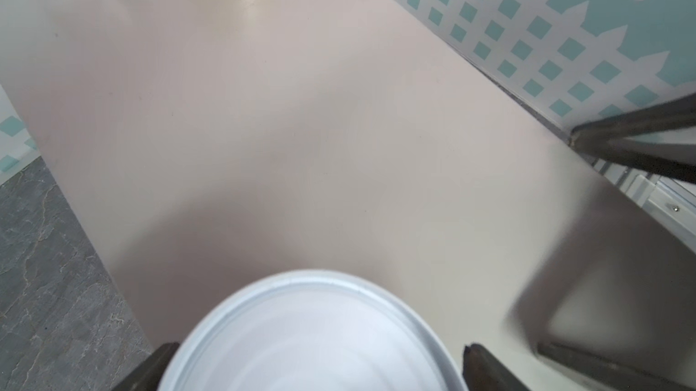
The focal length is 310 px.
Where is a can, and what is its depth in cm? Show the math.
Pixel: (312, 379)
Opposite edges: (165, 371), (458, 371)
Size in pixels = 458 - 165 = 293 px
Physical size ≈ 7.3 cm
Depth = focal length × physical size / size in pixels = 310 × 7.3 / 293 = 7.7 cm
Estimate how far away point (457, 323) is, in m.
0.13
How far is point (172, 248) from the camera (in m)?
0.14
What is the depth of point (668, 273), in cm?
13.7
